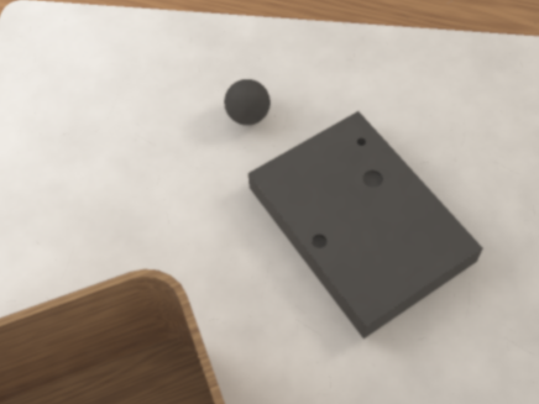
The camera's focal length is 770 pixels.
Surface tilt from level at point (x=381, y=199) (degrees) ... 0
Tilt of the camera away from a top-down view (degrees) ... 30
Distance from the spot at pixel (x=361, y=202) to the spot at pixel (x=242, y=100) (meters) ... 0.13
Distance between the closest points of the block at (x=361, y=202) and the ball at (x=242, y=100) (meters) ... 0.04
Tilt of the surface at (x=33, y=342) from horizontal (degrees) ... 90
